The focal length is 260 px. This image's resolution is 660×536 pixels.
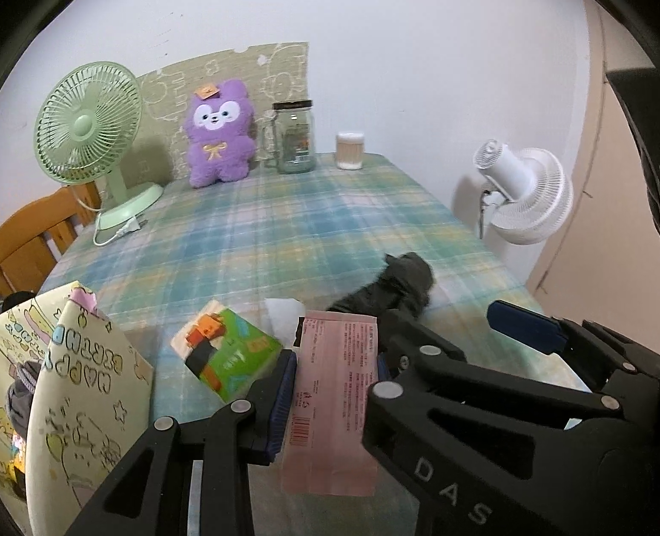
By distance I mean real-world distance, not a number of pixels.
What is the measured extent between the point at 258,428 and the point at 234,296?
0.564 feet

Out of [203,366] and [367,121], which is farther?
[367,121]

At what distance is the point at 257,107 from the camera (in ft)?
1.540

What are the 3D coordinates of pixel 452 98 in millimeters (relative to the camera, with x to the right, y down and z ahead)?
(311, -445, 520)

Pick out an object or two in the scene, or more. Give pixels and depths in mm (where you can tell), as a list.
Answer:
- yellow gift bag (79, 396)
- green tissue pack (229, 350): 152 mm
- pink tissue pack (331, 401): 100 mm

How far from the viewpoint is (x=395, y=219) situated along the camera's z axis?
327mm

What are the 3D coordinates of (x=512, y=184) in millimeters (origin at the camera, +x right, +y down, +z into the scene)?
(429, -208, 492)

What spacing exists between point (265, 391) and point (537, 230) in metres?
0.651

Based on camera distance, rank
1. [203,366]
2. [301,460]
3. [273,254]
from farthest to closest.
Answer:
[273,254]
[203,366]
[301,460]

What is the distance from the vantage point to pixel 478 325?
0.635ft

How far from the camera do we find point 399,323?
0.370 ft

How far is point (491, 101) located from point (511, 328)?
739 mm

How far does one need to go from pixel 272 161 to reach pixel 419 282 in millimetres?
464

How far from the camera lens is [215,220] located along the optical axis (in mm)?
336

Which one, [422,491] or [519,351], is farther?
[519,351]

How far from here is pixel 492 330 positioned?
0.188 metres

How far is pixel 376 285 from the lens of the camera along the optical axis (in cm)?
18.6

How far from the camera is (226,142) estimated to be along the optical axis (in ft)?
1.360
